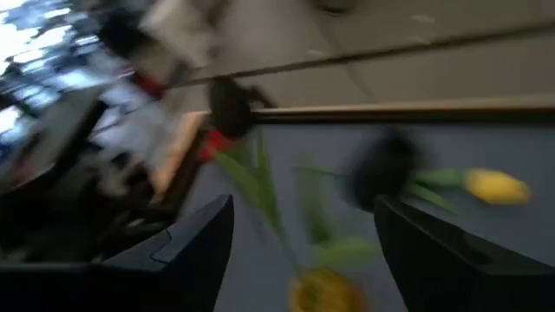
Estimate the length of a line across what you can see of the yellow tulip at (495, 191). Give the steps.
True span ~ 3.7 cm
Endpoints: (494, 203), (499, 172)
Apparent span = sqrt((499 - 494)**2 + (203 - 172)**2) = 31 px
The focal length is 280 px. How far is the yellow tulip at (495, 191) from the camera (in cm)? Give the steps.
Distance from the camera = focal length * true span / apparent span = 280 * 3.7 / 31 = 33.4 cm
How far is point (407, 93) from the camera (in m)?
1.411
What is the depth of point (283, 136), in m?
0.575
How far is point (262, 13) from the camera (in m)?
2.716
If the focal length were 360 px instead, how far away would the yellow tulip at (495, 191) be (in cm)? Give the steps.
Distance from the camera = focal length * true span / apparent span = 360 * 3.7 / 31 = 43.0 cm
